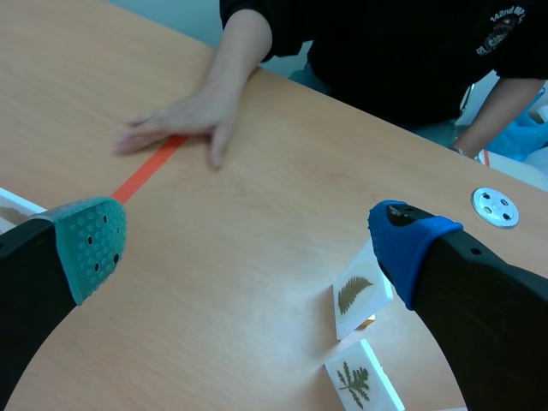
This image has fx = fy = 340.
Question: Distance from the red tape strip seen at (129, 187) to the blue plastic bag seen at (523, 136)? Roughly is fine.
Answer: ~177cm

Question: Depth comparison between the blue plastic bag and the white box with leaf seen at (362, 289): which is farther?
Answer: the blue plastic bag

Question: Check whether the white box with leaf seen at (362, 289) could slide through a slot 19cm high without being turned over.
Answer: yep

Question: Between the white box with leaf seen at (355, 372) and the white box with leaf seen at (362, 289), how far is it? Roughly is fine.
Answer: ~7cm

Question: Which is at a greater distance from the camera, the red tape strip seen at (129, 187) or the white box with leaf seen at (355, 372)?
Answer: the red tape strip

